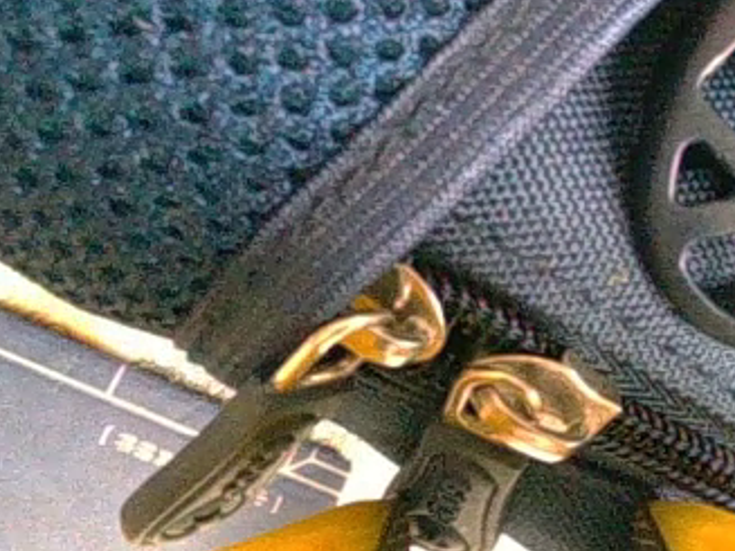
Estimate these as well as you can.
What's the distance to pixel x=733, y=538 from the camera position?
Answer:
7.6 centimetres
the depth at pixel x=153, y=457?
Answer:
23.3 centimetres
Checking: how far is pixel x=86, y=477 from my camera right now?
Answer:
22.8 centimetres
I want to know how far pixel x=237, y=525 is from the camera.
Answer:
24.1 centimetres
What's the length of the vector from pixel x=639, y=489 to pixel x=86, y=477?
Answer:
16.9 centimetres
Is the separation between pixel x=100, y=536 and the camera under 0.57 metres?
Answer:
yep
